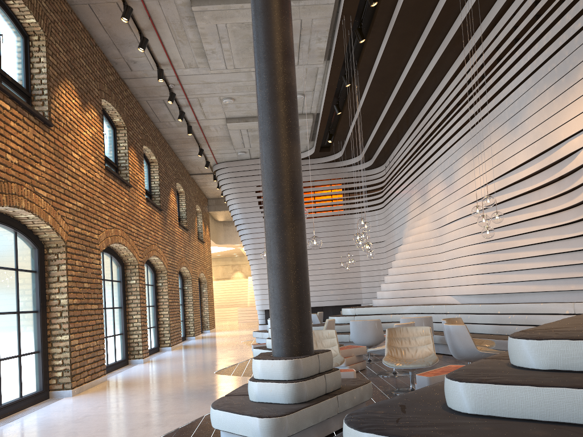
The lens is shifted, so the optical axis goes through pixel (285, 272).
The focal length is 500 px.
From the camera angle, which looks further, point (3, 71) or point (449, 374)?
point (3, 71)

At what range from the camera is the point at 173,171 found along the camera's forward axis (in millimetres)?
15832

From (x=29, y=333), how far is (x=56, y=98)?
3.43m

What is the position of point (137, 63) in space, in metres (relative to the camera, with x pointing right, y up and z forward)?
(-2.99, 4.22, 10.12)

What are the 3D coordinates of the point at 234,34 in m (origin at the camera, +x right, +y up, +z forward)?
(-0.91, 4.28, 9.00)

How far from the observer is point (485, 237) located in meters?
6.77

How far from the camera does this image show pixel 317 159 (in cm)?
1708

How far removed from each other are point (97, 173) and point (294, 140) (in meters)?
5.62

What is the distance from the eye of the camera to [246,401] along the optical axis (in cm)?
432

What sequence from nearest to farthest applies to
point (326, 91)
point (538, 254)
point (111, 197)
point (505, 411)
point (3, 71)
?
point (505, 411), point (3, 71), point (538, 254), point (111, 197), point (326, 91)

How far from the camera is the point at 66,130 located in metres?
7.66

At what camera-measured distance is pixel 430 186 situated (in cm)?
1109

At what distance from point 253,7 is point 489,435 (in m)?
4.11

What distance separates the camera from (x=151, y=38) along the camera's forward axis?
363 inches

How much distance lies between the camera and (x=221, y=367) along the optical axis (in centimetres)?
953

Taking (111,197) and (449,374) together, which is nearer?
(449,374)

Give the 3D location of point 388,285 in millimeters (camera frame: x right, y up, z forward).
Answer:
(2433, -298, 11867)

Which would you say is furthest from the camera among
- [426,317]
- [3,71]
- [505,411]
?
[426,317]

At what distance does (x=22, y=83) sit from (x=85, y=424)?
4758mm

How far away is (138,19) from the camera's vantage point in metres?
8.57

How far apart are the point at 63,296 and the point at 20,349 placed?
1.00 metres

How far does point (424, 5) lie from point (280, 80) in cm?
497

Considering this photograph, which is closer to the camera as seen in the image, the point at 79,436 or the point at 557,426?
the point at 557,426
